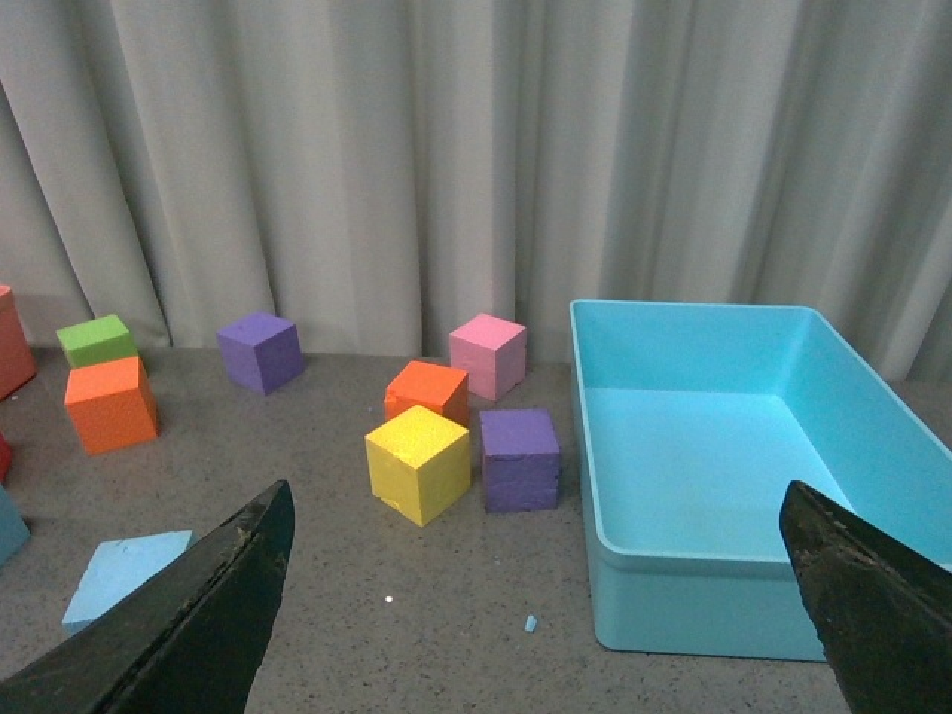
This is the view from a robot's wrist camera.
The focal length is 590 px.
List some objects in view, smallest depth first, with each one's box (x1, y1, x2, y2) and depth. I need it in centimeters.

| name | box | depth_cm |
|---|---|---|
| light blue cube | [62, 531, 196, 637] | 36.5 |
| yellow cube | [366, 405, 470, 527] | 44.3 |
| light blue cube | [0, 486, 30, 565] | 44.9 |
| purple cube | [480, 408, 561, 512] | 45.4 |
| orange cube | [384, 360, 469, 427] | 52.9 |
| orange cube | [65, 357, 159, 455] | 53.8 |
| light blue plastic bin | [571, 300, 952, 660] | 58.1 |
| pink cube | [449, 314, 527, 400] | 60.3 |
| gray curtain | [0, 0, 952, 379] | 61.2 |
| purple cube | [217, 312, 303, 394] | 61.4 |
| green cube | [57, 315, 138, 369] | 62.6 |
| orange cube | [0, 286, 36, 399] | 64.7 |

